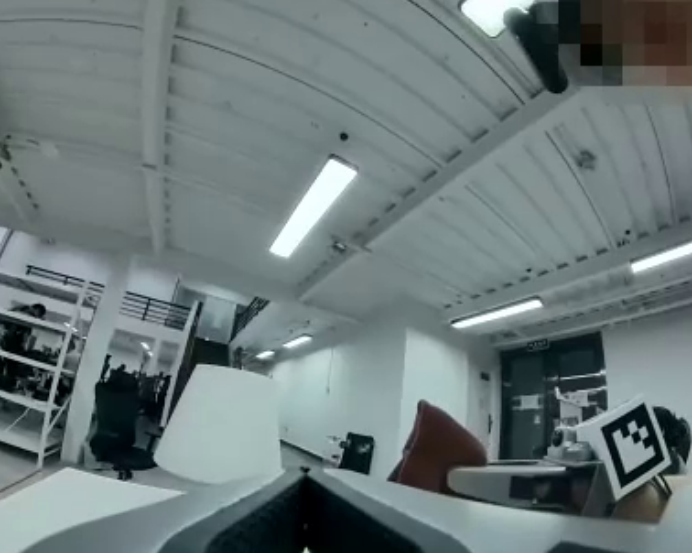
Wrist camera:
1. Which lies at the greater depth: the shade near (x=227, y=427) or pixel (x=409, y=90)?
Pixel (x=409, y=90)
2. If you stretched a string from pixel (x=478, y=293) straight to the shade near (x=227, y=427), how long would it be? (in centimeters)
387.0 cm
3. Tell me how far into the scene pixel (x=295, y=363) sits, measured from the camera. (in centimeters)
582.6 cm
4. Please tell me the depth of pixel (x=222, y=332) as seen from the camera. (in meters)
5.906 m
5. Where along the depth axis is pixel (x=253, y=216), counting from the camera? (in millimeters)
2770 mm
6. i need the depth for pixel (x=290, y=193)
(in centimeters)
246.7 cm
